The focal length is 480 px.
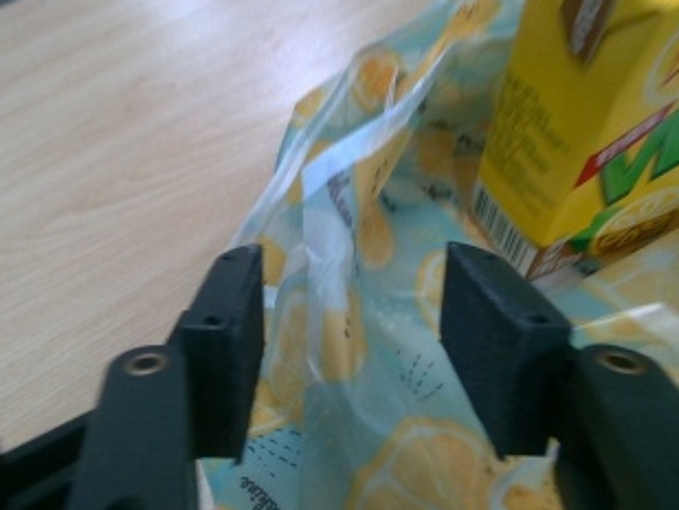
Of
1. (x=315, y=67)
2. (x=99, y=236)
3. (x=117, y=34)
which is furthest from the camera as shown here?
(x=117, y=34)

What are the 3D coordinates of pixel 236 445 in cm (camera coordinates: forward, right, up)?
(7.6, -1.7, -3.1)

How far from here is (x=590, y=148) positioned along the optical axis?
0.429ft

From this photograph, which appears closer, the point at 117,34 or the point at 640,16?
the point at 640,16

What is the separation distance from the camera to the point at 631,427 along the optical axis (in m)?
0.057

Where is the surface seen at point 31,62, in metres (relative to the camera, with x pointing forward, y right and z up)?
(0.293, -0.199, 0.125)

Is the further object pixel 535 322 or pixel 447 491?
pixel 447 491

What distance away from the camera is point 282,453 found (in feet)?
0.480

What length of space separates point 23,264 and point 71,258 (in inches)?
0.88

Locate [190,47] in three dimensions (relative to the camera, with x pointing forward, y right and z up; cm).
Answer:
(29.3, -9.4, 13.0)

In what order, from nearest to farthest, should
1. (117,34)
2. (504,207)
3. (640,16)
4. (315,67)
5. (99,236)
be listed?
(640,16)
(504,207)
(99,236)
(315,67)
(117,34)

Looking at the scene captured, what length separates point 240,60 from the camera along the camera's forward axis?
0.281 m

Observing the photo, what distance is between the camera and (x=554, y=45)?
0.128 meters

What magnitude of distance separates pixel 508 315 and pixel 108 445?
60 millimetres

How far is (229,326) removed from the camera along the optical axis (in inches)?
2.84

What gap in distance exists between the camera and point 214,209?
216 mm

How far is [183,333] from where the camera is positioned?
0.234 ft

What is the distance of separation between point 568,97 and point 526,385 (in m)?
0.089

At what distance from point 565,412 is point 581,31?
0.094 m

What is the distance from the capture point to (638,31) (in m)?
0.107

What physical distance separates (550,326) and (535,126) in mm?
92

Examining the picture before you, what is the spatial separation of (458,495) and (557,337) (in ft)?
0.298

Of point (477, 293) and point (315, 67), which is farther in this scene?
point (315, 67)
